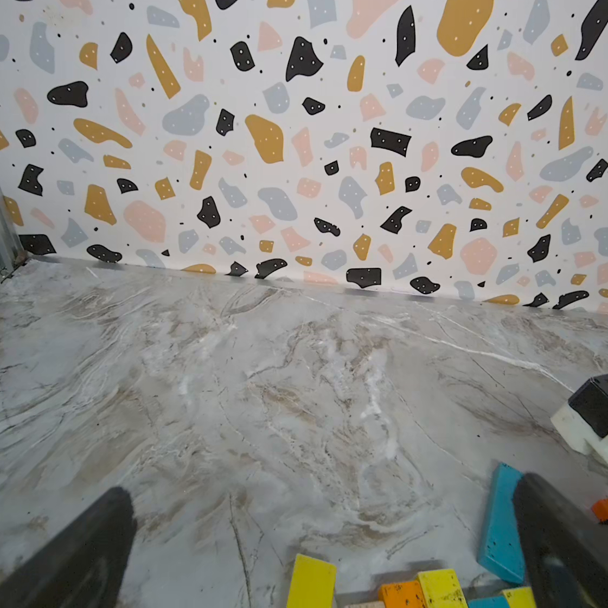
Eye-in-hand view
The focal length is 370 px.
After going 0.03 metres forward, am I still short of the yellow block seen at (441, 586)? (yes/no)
yes

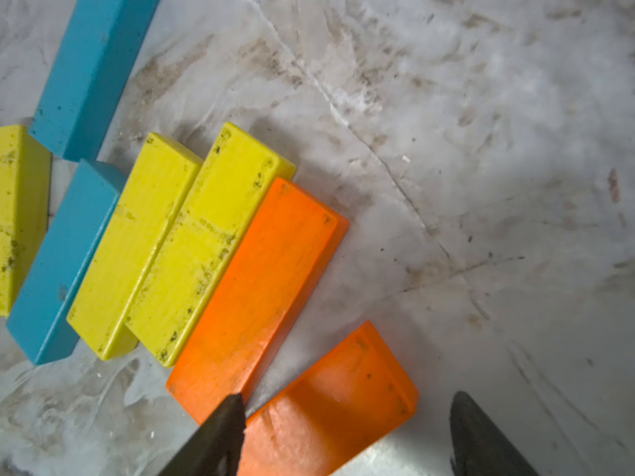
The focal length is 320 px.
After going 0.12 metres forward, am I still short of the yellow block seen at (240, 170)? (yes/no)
no

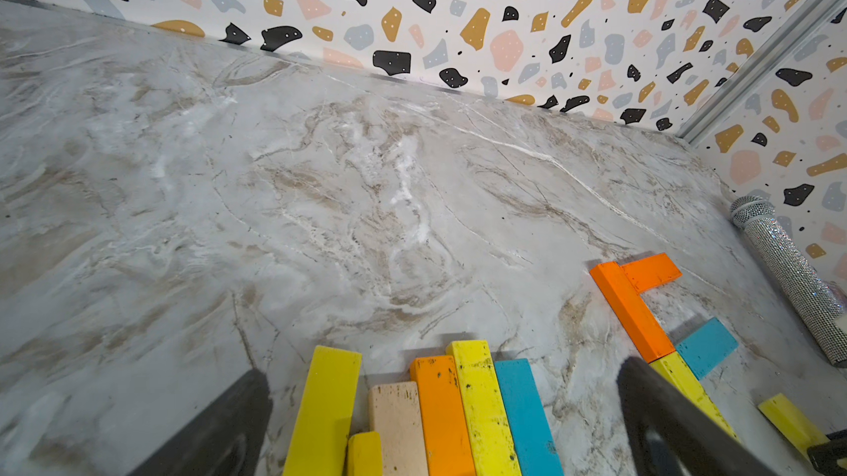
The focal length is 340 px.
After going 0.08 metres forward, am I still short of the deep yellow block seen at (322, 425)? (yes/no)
no

